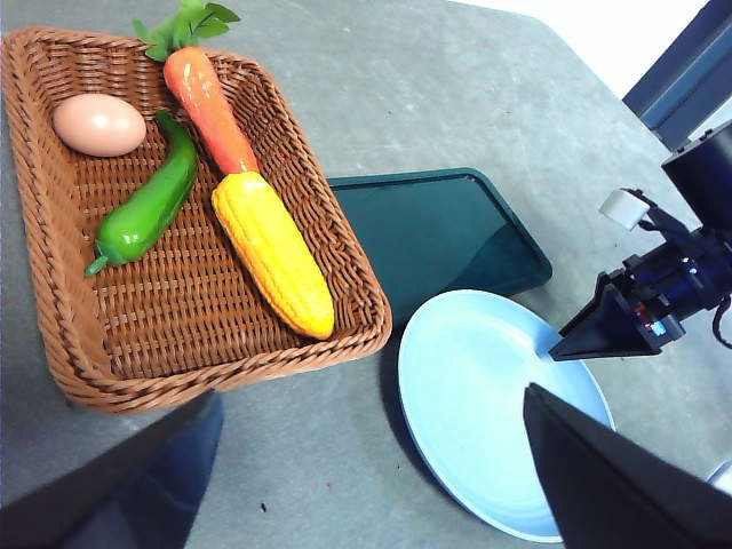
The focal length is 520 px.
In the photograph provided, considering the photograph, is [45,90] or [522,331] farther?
[522,331]

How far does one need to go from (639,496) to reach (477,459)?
0.325 m

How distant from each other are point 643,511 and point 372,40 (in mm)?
731

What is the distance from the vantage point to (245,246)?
0.355 metres

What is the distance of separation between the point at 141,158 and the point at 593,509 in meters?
0.403

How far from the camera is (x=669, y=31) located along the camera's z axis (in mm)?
1275

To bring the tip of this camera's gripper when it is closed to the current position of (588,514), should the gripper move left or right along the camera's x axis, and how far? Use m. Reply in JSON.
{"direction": "right", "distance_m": 0.037}

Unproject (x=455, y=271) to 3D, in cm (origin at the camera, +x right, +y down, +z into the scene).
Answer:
(7.8, -0.3, 49.8)

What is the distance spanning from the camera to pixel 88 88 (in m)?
0.398

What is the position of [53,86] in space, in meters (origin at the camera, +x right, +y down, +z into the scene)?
(-0.232, -0.136, 0.376)

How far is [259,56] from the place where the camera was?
0.574m

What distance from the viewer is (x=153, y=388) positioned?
9.91 inches

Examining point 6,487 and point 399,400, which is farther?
point 399,400

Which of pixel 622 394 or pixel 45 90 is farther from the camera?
pixel 622 394

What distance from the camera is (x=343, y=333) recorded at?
350mm

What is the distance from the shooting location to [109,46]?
0.388 metres

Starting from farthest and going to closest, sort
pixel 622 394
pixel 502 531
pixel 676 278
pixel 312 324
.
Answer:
pixel 622 394, pixel 676 278, pixel 502 531, pixel 312 324

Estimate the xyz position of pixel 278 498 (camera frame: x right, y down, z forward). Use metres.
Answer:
(-0.058, 0.134, 0.313)

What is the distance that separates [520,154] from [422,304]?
37.7 cm

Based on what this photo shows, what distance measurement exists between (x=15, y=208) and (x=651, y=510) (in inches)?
15.67

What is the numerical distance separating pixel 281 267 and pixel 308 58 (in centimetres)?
36.8

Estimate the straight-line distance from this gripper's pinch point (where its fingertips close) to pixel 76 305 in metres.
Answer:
0.218

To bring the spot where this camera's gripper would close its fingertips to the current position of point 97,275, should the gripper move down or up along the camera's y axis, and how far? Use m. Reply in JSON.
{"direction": "up", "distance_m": 0.030}

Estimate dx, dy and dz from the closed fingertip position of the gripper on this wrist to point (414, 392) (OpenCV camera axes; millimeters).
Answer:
(29, 58, 265)

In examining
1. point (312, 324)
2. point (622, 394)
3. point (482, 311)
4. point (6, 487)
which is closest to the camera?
point (6, 487)

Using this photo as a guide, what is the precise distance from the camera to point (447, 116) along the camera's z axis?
68.1cm

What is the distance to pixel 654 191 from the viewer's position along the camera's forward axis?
2.705 feet
